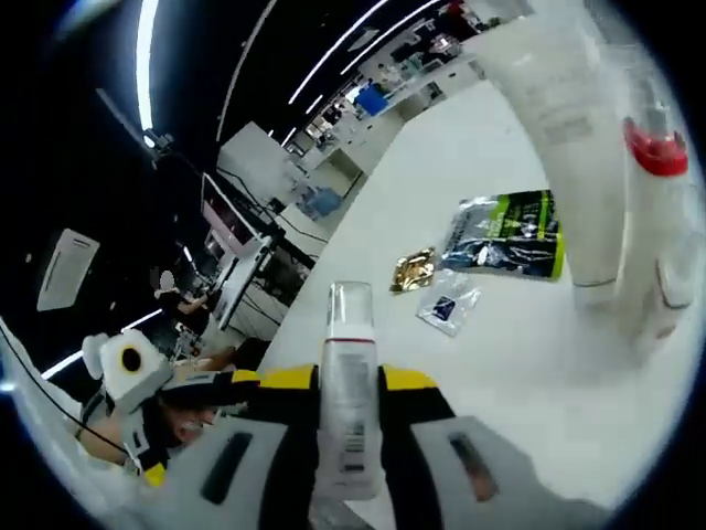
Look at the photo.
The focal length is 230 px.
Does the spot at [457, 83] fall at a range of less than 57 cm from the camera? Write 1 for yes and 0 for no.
0
